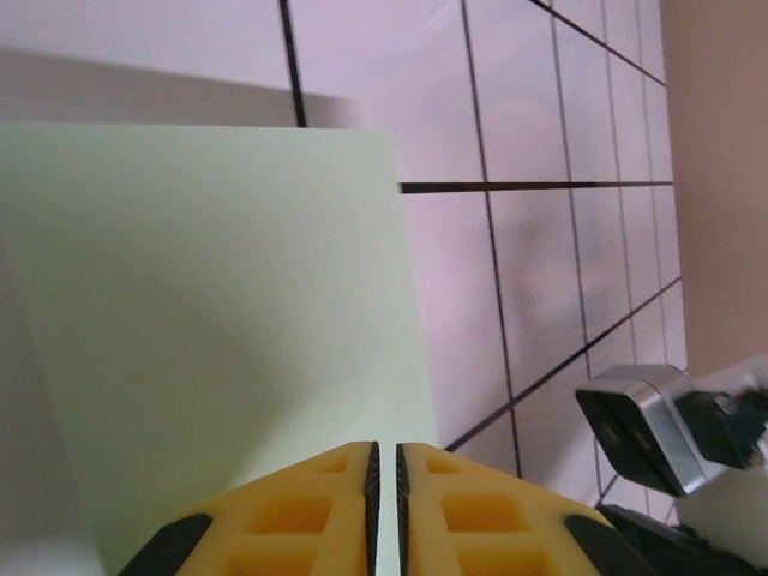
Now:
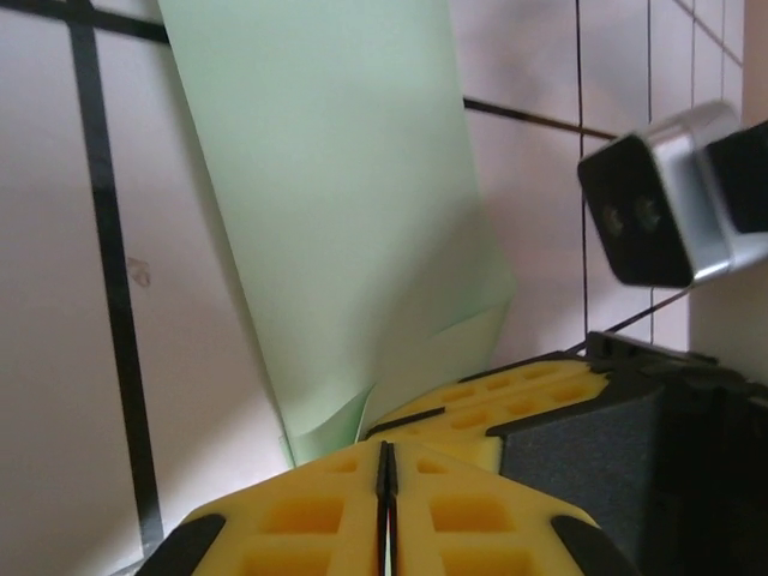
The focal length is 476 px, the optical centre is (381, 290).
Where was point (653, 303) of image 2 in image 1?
[587, 340]
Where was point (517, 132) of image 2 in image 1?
[407, 205]
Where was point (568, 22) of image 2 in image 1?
[460, 79]
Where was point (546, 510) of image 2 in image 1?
on the gripper
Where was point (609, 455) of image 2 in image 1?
out of view
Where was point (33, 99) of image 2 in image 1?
out of view
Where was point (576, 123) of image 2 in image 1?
[479, 180]
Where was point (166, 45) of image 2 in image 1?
out of view
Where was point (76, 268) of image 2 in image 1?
out of view
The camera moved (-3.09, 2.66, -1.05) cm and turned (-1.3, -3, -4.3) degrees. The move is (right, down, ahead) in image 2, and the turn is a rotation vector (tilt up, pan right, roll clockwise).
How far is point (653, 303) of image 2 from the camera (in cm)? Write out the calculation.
In image 1: (587, 340)
Lens distortion: small
Without the rotation = (587, 340) rotated by (1.3, 3, 4.3) degrees = (613, 347)
Disparity in y = 347 - 303 = 44 px
Pixels from centre = 347 - 290 = 57 px
Depth = (focal length × move down - pixels from centre × move ahead) / disparity = (476 × 2.66 - 57 × (-1.05)) / 44 = (1266.16 - (-59.85)) / 44 = 1326.01 / 44 = 30.1 cm
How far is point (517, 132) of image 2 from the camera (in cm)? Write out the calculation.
In image 1: (407, 205)
Lens distortion: small
Without the rotation = (407, 205) rotated by (1.3, 3, 4.3) degrees = (439, 197)
Disparity in x = 439 - 517 = -78 px
Pixels from centre = 439 - 381 = 58 px
Depth = (focal length × move right - pixels from centre × move ahead) / disparity = (476 × (-3.09) - 58 × (-1.05)) / (-78) = (-1470.84 - (-60.9)) / (-78) = -1409.94 / (-78) = 18.1 cm
